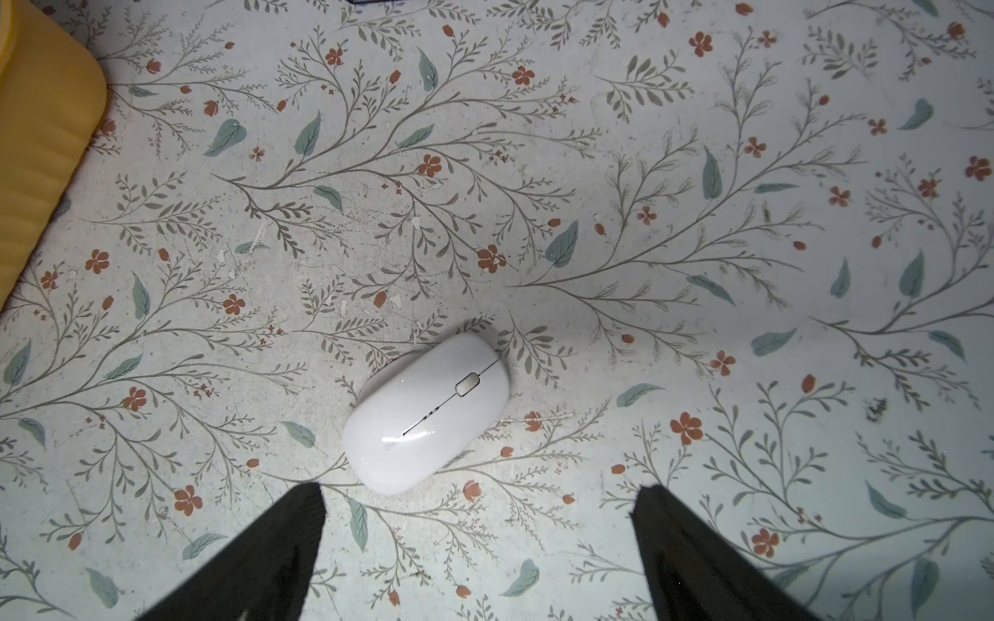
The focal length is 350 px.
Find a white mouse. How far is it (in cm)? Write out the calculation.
Position in the image: (433, 408)
Edges: (353, 470), (498, 359)
Size in the image = √((498 - 353)² + (470 - 359)²) = 183 px
Actual size ≈ 10.7 cm
Depth = focal length · actual size / size in the image = 350 · 10.7 / 183 = 20.5 cm
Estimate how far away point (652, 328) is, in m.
0.235
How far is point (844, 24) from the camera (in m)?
0.252
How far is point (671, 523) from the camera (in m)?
0.078
